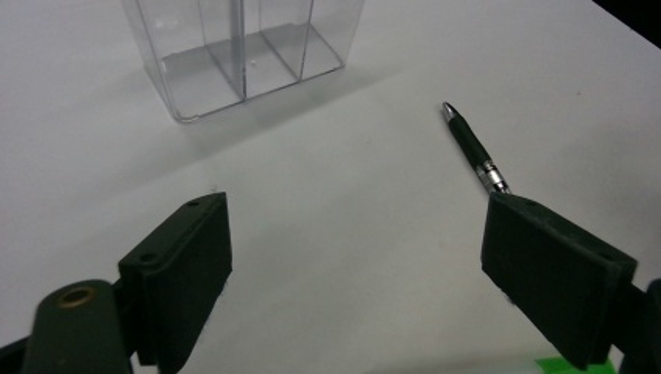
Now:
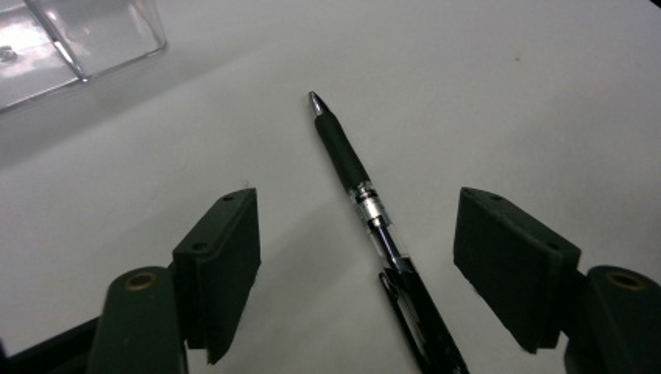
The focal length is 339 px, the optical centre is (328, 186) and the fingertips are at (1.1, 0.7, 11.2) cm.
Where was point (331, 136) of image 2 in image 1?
[462, 130]
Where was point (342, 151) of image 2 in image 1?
[471, 141]
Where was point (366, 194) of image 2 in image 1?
[490, 167]
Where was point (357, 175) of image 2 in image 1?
[483, 155]
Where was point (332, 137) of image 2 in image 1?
[463, 132]
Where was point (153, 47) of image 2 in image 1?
[338, 65]
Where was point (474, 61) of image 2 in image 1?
[548, 92]
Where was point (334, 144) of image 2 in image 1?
[465, 136]
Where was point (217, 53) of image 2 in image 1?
[377, 72]
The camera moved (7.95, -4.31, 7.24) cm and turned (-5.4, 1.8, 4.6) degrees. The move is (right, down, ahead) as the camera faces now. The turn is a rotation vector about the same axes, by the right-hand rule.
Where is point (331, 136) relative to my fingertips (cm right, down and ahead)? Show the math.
Match in image 1: (462, 130)
Lens distortion: small
With the camera's turn undone = (462, 130) rotated by (5.4, -1.8, -4.6) degrees = (446, 87)
Shift in x = 446 - 331 = 115 px
Pixels from centre = 446 - 328 = 118 px
Depth = (focal length * move right - pixels from centre * move ahead) / shift = (339 * 7.95 - 118 * 7.24) / 115 = (2695.05 - 854.32) / 115 = 1840.73 / 115 = 16.0 cm
Right of the camera = (x - centre x) * depth / focal length = (331 - 328) * 16.0 / 339 = 0.1 cm
Down from the camera = (y - centre y) * depth / focal length = (136 - 186) * 16.0 / 339 = -2.4 cm
From the fingertips = (right, down, depth) - fingertips = (0.1, -2.4, 16.0) - (1.1, 0.7, 11.2) = (-1.0, -3.1, 4.8) cm
Between the fingers? no
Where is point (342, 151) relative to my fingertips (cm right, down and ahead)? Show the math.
Match in image 1: (471, 141)
Lens distortion: small
With the camera's turn undone = (471, 141) rotated by (5.4, -1.8, -4.6) degrees = (456, 98)
Shift in x = 456 - 342 = 114 px
Pixels from centre = 456 - 328 = 128 px
Depth = (focal length * move right - pixels from centre * move ahead) / shift = (339 * 7.95 - 128 * 7.24) / 114 = (2695.05 - 926.72) / 114 = 1768.33 / 114 = 15.5 cm
Right of the camera = (x - centre x) * depth / focal length = (342 - 328) * 15.5 / 339 = 0.6 cm
Down from the camera = (y - centre y) * depth / focal length = (151 - 186) * 15.5 / 339 = -1.6 cm
From the fingertips = (right, down, depth) - fingertips = (0.6, -1.6, 15.5) - (1.1, 0.7, 11.2) = (-0.5, -2.3, 4.3) cm
Between the fingers? no
